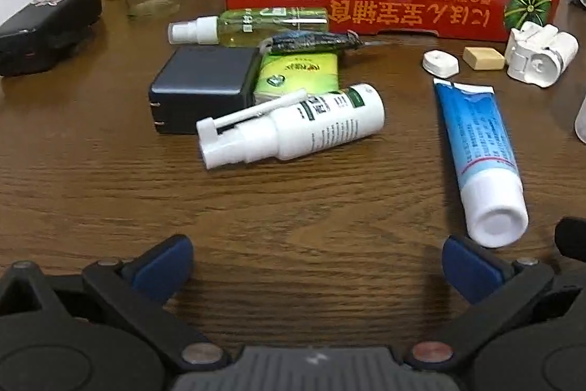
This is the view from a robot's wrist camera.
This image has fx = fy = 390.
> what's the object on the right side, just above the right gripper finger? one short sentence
It's a blue and white squeeze tube with a white cap.
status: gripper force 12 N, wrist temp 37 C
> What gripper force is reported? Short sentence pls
The reported gripper force is 12 N.
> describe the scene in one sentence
A gripper faces a brown wood-grain tabletop with a white spray bottle, a blue and white tube, a dark box, a green packet and other small items, with a red box at the back.
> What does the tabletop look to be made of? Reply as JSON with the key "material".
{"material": "wood or wood-look laminate"}
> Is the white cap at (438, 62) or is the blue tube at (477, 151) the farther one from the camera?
The white cap.
